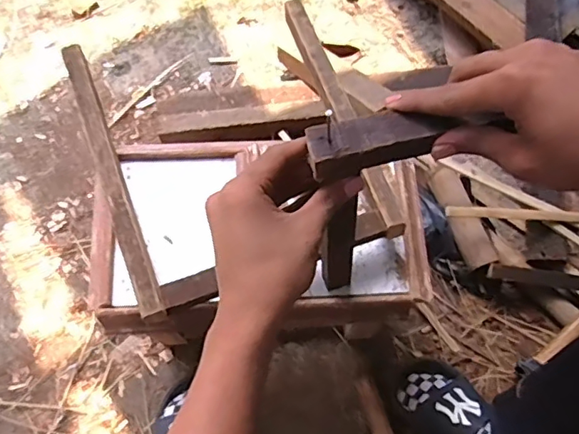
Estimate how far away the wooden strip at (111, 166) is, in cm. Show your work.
Opposite edges: (68, 45), (155, 316)
Actual size ≈ 31.4 cm
Size in the image = √((155 - 68)² + (316 - 45)²) = 285 px
Focal length ≈ 530 px
Depth = focal length × actual size / size in the image = 530 × 31.4 / 285 = 58.4 cm
